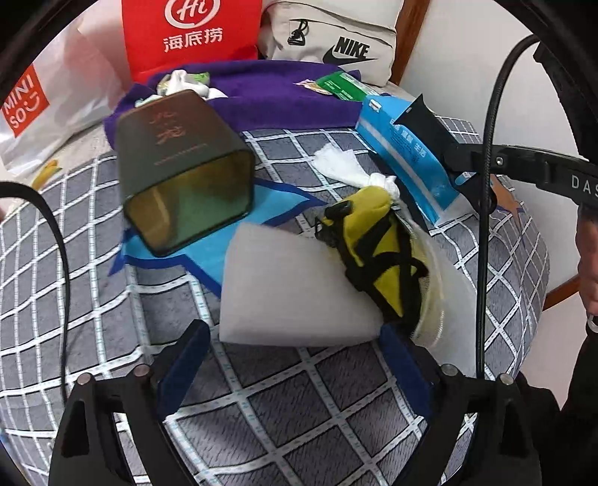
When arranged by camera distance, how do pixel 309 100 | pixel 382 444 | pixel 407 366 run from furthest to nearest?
pixel 309 100, pixel 382 444, pixel 407 366

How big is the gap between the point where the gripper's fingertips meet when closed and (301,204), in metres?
0.088

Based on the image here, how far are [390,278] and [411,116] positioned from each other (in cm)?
11.2

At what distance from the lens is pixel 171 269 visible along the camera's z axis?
13.6cm

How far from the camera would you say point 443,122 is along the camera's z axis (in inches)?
12.60

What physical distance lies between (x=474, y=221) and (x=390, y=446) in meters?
0.244

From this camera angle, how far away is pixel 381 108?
194 millimetres

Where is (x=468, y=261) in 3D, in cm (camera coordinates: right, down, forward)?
(17.0, 0.2, 17.8)

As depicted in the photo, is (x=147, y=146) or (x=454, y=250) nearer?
(x=147, y=146)

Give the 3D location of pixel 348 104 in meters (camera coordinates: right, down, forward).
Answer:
(0.062, -0.180, 0.218)

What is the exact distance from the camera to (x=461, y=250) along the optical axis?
18.1cm

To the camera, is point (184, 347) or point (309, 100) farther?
point (309, 100)

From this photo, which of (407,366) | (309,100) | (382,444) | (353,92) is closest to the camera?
(407,366)

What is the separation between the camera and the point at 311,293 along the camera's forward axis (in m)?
0.102

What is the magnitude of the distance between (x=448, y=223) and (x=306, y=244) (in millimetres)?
178

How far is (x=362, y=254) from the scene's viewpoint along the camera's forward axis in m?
0.108

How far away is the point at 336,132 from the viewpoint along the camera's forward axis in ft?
0.773

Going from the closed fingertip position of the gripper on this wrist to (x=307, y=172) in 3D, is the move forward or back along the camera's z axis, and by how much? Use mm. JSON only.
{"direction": "forward", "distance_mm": 64}

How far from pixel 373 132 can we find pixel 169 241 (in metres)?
0.234

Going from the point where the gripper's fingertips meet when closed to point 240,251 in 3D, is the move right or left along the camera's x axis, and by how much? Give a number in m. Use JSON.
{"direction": "left", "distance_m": 0.024}

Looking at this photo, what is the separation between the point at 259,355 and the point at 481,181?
0.563 ft

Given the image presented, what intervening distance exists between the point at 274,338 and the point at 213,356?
45 mm

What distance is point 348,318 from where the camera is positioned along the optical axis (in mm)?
102

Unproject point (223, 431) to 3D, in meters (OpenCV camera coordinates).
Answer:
(-0.038, 0.090, 0.092)

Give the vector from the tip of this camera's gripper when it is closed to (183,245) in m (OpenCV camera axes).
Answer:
(-0.077, -0.044, 0.015)

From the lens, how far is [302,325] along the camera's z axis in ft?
0.313

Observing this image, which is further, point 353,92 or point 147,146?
point 353,92
